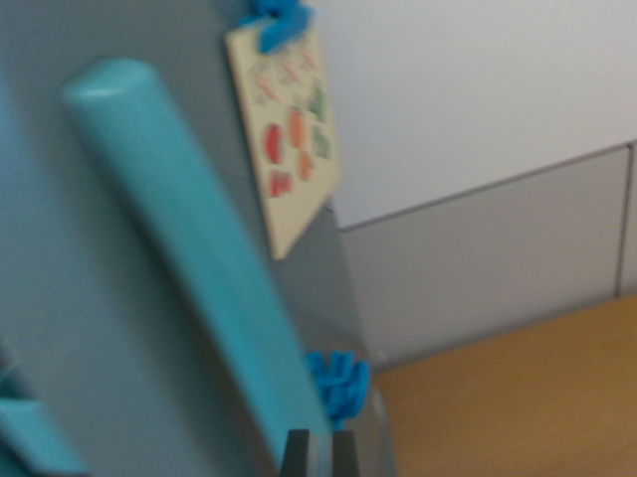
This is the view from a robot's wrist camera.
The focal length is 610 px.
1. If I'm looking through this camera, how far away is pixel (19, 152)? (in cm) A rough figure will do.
Pixel (19, 152) is at a depth of 12 cm.
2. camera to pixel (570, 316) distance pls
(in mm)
In camera coordinates, pixel (570, 316) has a depth of 570 mm.
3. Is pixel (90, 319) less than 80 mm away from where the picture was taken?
no
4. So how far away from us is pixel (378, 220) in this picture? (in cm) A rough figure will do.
The camera is separated from pixel (378, 220) by 51 cm.
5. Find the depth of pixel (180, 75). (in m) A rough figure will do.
Measured from the camera, pixel (180, 75) is 0.17 m away.
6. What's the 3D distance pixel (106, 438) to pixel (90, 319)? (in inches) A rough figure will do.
The direct distance between pixel (106, 438) and pixel (90, 319) works out to 2 in.
